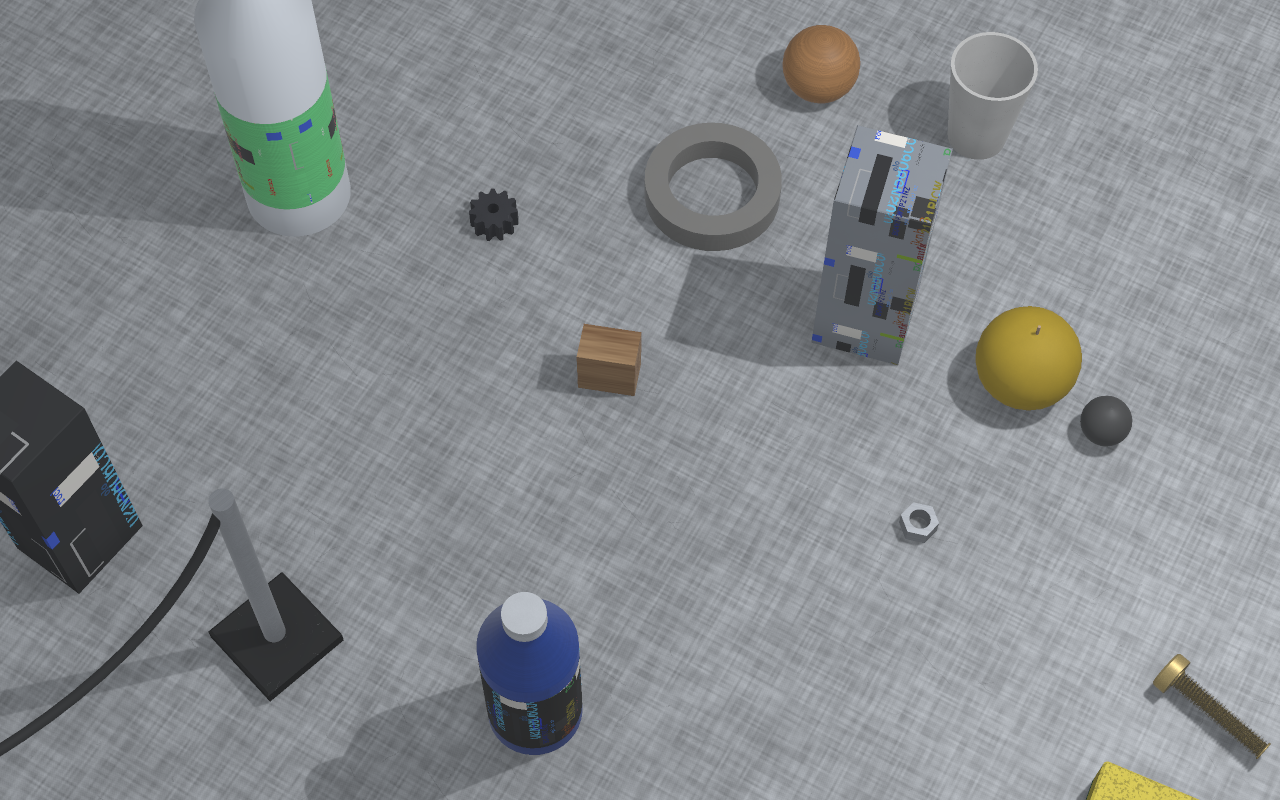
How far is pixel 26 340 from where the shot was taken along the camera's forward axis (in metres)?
1.615

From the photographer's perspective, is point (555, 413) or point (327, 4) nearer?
point (555, 413)

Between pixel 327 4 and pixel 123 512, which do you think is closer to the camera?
pixel 123 512

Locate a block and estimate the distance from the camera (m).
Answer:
[609,359], 1.552 m

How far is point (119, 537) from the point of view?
1.512 metres

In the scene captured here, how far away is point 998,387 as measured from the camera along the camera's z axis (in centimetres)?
154.7

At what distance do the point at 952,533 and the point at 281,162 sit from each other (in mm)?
600

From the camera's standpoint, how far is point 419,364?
1606 millimetres

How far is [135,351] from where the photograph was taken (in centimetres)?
161.0

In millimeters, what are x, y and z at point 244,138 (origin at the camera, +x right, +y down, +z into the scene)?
(-308, -204, 1554)

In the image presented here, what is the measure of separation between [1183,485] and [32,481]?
862 mm

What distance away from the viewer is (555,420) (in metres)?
1.581

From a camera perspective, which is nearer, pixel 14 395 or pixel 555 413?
pixel 14 395

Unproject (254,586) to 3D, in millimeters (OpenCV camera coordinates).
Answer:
(-268, 130, 1384)

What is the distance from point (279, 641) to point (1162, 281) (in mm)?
771

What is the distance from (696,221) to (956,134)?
0.784 ft

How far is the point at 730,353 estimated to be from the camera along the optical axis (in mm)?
1612

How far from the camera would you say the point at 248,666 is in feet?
4.801
